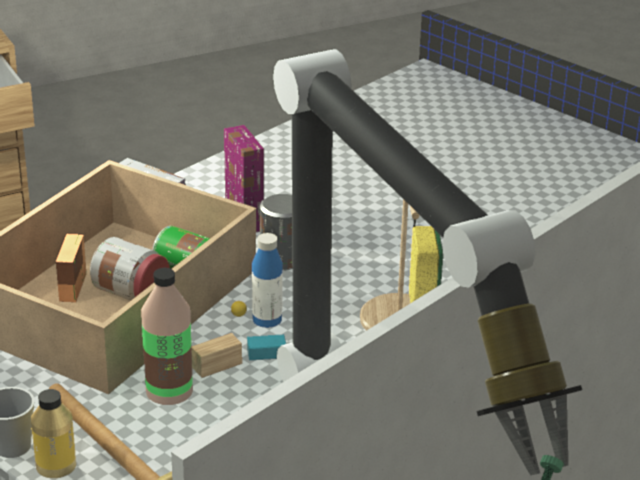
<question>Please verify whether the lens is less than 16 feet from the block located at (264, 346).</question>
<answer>Yes</answer>
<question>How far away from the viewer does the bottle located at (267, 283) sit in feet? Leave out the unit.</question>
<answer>7.5</answer>
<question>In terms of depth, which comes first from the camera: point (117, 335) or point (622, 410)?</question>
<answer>point (117, 335)</answer>
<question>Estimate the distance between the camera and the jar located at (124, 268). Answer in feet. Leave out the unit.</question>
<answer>7.6</answer>
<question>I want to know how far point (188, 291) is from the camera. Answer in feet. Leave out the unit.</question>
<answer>7.5</answer>
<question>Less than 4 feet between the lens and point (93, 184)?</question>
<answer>No</answer>
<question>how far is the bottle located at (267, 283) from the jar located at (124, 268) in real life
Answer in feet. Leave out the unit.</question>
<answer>0.8</answer>
